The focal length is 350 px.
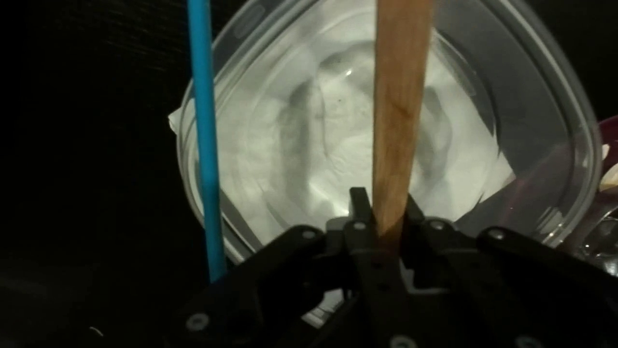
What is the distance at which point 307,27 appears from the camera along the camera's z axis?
20.8 cm

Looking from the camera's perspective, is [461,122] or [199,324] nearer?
[199,324]

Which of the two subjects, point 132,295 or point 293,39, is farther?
point 132,295

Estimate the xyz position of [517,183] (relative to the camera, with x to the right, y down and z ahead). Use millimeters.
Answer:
(134, 5, 231)

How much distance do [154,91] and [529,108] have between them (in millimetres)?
211

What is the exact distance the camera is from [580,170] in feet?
0.50

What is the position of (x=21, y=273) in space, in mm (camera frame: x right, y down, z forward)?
(-215, 73, 263)

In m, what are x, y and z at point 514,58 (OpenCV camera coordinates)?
(0.088, -0.051, 0.153)

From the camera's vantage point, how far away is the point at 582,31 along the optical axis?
21.2 centimetres

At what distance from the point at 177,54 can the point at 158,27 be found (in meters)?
0.02

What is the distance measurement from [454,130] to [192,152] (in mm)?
166

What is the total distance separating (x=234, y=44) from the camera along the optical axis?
0.14m

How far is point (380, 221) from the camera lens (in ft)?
0.43

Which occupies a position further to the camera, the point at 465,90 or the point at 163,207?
the point at 163,207

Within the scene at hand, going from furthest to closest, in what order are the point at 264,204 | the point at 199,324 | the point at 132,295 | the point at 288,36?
the point at 132,295 > the point at 264,204 > the point at 288,36 > the point at 199,324

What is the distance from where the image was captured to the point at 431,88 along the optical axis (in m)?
0.22

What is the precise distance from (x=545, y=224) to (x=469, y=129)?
0.08 meters

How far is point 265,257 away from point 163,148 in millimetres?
158

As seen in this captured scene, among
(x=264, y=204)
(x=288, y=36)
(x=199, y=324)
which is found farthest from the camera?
(x=264, y=204)

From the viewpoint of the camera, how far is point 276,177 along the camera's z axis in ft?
0.78

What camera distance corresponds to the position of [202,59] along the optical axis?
0.12 m

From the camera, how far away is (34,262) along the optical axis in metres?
0.26

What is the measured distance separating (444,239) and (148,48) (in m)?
0.20
